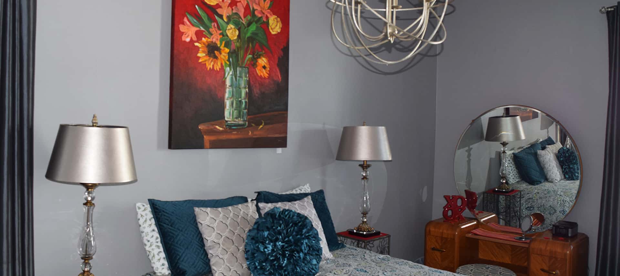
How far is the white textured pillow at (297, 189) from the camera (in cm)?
334.0
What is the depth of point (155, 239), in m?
2.459
